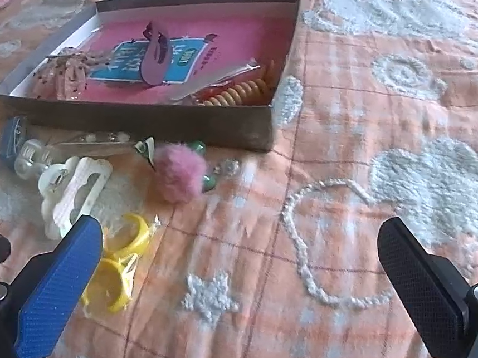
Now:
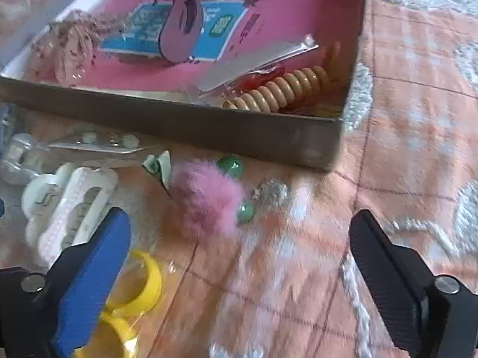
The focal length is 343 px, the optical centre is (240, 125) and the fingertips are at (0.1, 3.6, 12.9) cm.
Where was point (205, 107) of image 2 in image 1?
[177, 106]
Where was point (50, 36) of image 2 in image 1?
[50, 66]
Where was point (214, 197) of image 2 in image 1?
[187, 164]
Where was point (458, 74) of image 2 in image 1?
[373, 79]
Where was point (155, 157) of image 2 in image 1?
[143, 142]
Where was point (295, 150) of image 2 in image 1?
[242, 136]
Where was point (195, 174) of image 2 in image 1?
[172, 150]
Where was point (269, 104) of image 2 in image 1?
[223, 107]
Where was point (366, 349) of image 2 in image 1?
[307, 270]
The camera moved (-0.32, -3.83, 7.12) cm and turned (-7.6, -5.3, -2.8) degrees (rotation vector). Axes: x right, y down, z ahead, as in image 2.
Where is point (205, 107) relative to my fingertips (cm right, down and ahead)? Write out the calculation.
Match in image 1: (177, 106)
Lens distortion: small
Corrected for the turn = (177, 106) rotated by (7.6, 5.3, 2.8) degrees = (211, 58)
Parallax in y = 58 - 107 = -49 px
Pixels from centre = 58 - 125 = -67 px
Depth = (focal length * move down - pixels from centre * move ahead) / parallax = (343 * (-3.83) - (-67) * 7.12) / (-49) = (-1313.69 - (-477.04)) / (-49) = -836.65 / (-49) = 17.1 cm
Right of the camera = (x - centre x) * depth / focal length = (205 - 240) * 17.1 / 343 = -1.7 cm
Down from the camera = (y - centre y) * depth / focal length = (107 - 125) * 17.1 / 343 = -0.9 cm
Offset = (right, down, depth) - fingertips = (-1.7, -0.9, 17.1) - (0.1, 3.6, 12.9) = (-1.8, -4.5, 4.2) cm
Is that point where the fingertips would close? no
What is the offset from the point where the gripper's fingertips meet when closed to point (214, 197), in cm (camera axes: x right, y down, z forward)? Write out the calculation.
Match in image 1: (187, 164)
Lens distortion: small
Corrected for the turn = (187, 164) rotated by (7.6, 5.3, 2.8) degrees = (219, 116)
Parallax in y = 116 - 197 = -81 px
Pixels from centre = 116 - 125 = -9 px
Depth = (focal length * move down - pixels from centre * move ahead) / parallax = (343 * (-3.83) - (-9) * 7.12) / (-81) = (-1313.69 - (-64.08)) / (-81) = -1249.61 / (-81) = 15.4 cm
Right of the camera = (x - centre x) * depth / focal length = (214 - 240) * 15.4 / 343 = -1.2 cm
Down from the camera = (y - centre y) * depth / focal length = (197 - 125) * 15.4 / 343 = 3.2 cm
Offset = (right, down, depth) - fingertips = (-1.2, 3.2, 15.4) - (0.1, 3.6, 12.9) = (-1.3, -0.4, 2.5) cm
Is that point where the fingertips would close? no
